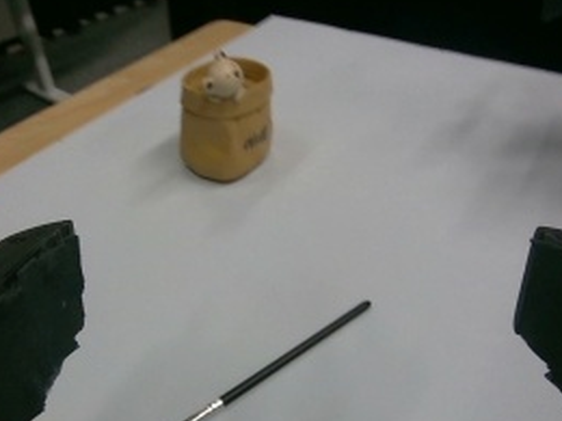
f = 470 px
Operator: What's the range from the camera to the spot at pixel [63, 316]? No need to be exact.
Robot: It's about 78 mm away.
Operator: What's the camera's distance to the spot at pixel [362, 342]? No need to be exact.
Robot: Approximately 285 mm.
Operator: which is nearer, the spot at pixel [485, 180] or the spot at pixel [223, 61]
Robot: Pretty sure it's the spot at pixel [223, 61].
